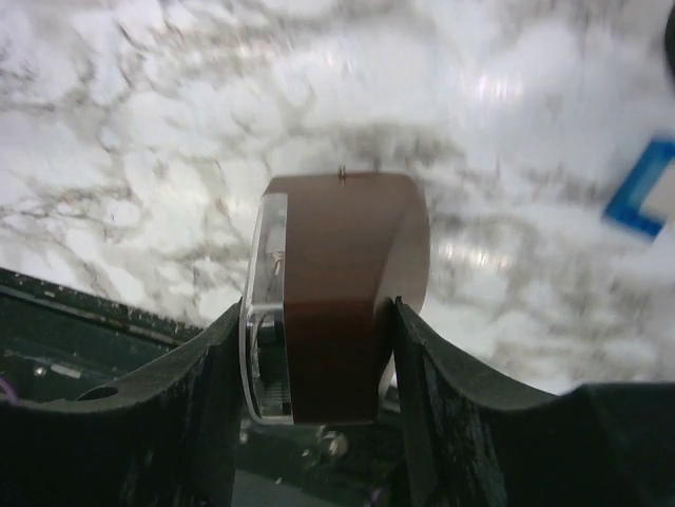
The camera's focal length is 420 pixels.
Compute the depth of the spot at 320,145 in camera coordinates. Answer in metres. about 0.325 m
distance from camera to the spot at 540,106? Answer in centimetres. about 28.8 cm
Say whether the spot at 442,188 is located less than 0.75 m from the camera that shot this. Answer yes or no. yes
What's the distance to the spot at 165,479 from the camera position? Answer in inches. about 2.6 in
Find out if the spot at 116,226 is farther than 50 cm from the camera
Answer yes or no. no
